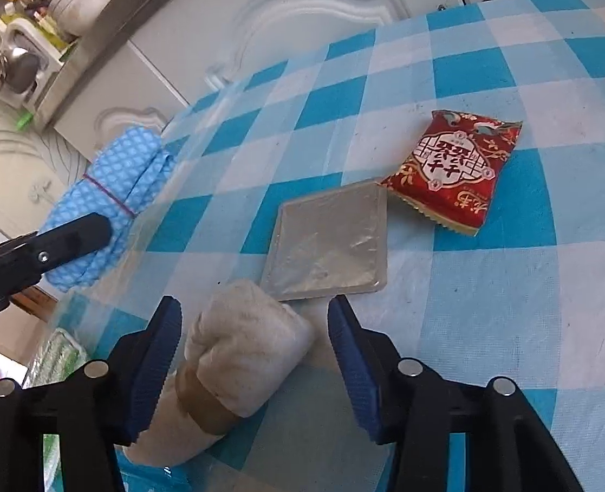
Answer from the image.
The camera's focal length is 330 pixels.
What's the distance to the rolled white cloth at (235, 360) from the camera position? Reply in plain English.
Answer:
The camera sees the rolled white cloth at (235, 360) at a depth of 4.7 inches.
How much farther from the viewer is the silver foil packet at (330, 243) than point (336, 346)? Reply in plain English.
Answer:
Subtracting the depth of point (336, 346) from that of the silver foil packet at (330, 243) gives 1.7 inches.
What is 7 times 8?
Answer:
7 times 8 is 56.
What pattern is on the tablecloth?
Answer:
Blue and white checks
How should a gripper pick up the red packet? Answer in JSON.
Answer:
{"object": "red packet", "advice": "grip it gently across its middle so it isn't crushed or torn"}
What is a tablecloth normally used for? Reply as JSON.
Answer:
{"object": "tablecloth", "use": "covering and protecting a table"}
